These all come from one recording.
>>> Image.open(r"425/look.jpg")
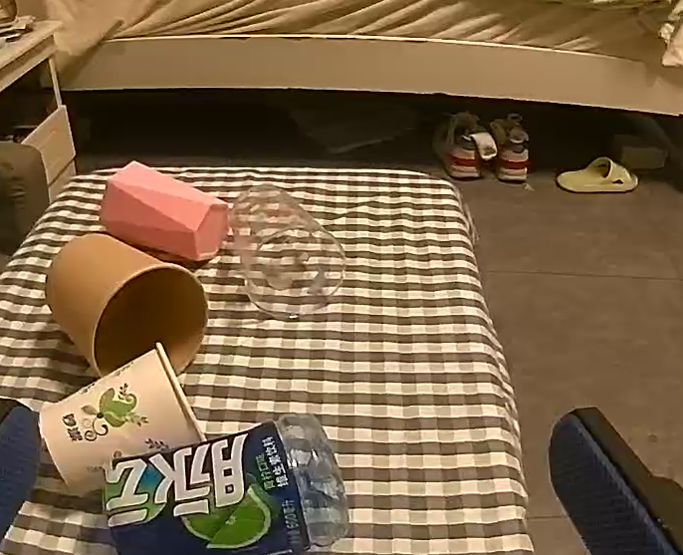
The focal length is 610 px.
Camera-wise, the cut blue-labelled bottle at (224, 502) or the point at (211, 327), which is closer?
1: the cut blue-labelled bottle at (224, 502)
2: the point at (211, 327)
1: the cut blue-labelled bottle at (224, 502)
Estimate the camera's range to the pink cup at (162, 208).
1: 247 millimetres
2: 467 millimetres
2: 467 millimetres
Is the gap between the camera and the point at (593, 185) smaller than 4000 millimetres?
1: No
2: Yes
2: Yes
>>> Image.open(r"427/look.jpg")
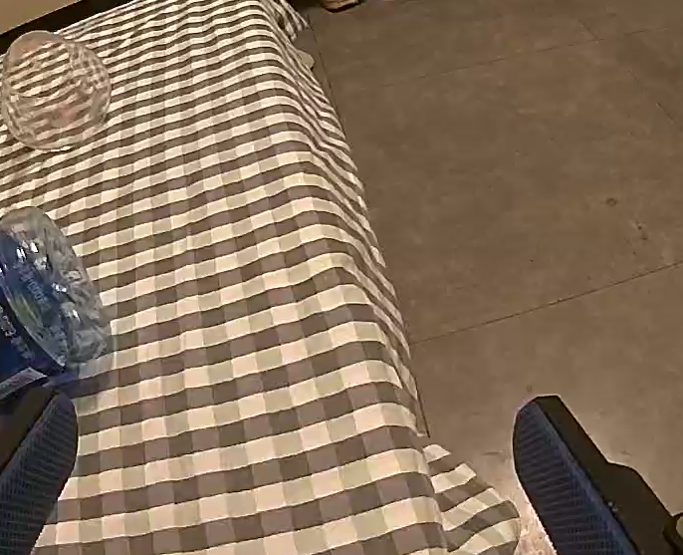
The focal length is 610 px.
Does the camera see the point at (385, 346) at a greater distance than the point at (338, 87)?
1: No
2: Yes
1: No
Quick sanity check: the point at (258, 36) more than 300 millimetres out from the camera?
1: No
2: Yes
2: Yes
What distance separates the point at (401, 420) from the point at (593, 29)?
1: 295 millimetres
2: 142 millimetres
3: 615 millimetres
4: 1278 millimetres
4: 1278 millimetres
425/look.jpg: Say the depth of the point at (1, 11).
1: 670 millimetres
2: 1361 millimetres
2: 1361 millimetres
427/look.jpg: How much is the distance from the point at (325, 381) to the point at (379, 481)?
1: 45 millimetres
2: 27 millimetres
1: 45 millimetres
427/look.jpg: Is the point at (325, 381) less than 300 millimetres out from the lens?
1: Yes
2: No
1: Yes
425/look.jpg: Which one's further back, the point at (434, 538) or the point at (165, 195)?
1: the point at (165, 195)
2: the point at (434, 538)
1: the point at (165, 195)
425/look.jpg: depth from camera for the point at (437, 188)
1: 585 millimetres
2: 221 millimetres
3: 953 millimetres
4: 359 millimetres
1: 585 millimetres
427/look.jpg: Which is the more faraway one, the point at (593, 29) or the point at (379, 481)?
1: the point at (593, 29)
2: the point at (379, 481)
1: the point at (593, 29)
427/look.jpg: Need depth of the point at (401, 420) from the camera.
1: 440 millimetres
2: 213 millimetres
2: 213 millimetres
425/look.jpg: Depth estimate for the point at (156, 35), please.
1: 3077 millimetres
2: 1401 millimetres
2: 1401 millimetres
